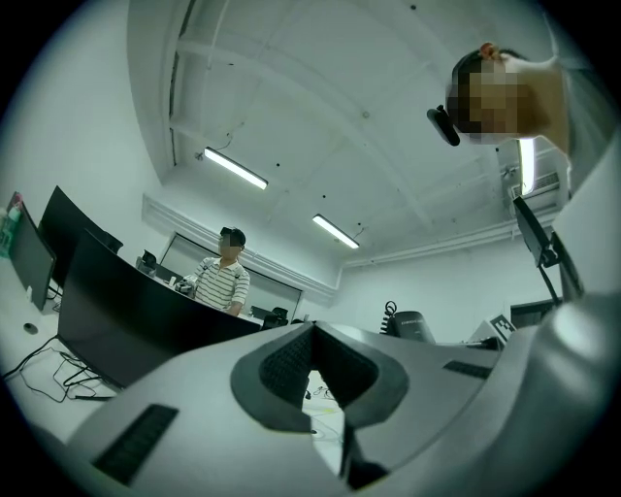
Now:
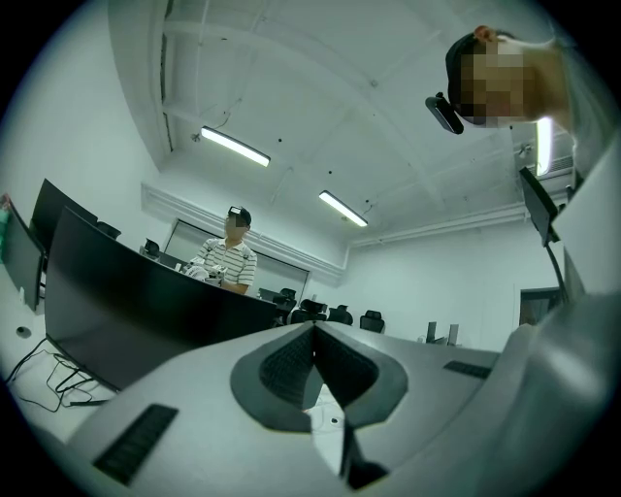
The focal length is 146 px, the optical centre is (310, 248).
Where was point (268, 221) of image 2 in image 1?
[263, 241]
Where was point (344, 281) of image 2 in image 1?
[337, 300]
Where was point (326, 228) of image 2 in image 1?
[320, 249]
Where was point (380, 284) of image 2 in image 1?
[372, 305]
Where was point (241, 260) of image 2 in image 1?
[232, 280]
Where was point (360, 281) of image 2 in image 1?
[352, 302]
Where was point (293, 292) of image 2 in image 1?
[285, 311]
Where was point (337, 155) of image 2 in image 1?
[330, 181]
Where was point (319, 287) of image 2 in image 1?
[311, 307]
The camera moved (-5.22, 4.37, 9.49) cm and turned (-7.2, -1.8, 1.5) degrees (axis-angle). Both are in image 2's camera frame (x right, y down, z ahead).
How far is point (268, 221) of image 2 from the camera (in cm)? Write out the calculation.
Same point in image 1: (263, 241)
Lens distortion: small
Corrected for the turn = (263, 241) rotated by (7.2, 1.8, -1.5) degrees = (267, 224)
Disparity in y = 224 - 221 = 3 px, too small to triangulate
Depth by eye ≈ 328.7 cm
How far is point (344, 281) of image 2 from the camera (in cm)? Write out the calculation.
Same point in image 1: (337, 300)
Lens distortion: small
Corrected for the turn = (337, 300) rotated by (7.2, 1.8, -1.5) degrees = (342, 280)
Disparity in x = 342 - 344 = -2 px, too small to triangulate
Depth by eye ≈ 405.7 cm
